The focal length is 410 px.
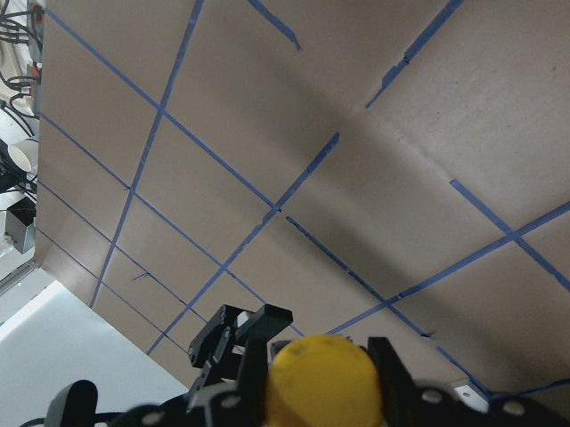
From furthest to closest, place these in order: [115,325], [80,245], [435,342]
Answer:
[115,325] → [80,245] → [435,342]

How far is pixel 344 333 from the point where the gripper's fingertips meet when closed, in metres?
0.648

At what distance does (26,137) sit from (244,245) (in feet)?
2.140

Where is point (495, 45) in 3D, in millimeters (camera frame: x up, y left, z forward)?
(160, -199, 393)

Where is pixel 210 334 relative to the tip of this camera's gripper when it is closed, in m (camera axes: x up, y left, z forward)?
(-0.038, 0.072, 0.166)

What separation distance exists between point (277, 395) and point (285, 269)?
2.021 ft

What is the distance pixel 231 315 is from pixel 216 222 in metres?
0.462

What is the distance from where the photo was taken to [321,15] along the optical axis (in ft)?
1.482

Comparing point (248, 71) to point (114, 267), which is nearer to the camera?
point (248, 71)

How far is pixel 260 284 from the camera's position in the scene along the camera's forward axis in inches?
31.99

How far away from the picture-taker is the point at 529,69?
0.391 m

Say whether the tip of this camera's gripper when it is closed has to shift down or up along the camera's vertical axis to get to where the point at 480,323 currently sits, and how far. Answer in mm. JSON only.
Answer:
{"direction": "down", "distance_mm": 104}

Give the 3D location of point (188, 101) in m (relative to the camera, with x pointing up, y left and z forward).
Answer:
(0.167, 0.147, 0.618)

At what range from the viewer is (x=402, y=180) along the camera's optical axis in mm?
526

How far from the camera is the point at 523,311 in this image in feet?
1.832

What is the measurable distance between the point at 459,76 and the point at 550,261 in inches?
10.02

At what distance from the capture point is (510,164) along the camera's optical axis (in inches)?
17.77

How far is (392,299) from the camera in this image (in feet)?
2.179

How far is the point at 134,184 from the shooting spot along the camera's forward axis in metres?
0.812

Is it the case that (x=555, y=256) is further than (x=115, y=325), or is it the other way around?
(x=115, y=325)

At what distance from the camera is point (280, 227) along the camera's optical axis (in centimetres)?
68.8

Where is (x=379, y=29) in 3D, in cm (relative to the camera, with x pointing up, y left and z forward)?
(19.2, -9.7, 43.3)

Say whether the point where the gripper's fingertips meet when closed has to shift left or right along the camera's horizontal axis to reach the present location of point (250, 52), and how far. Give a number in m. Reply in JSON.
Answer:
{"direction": "left", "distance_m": 0.057}

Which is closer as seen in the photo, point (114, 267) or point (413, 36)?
point (413, 36)

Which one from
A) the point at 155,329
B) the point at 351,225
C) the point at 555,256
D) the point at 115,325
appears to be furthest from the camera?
the point at 115,325

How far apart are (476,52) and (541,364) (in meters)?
0.462

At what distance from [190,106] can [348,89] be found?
256mm
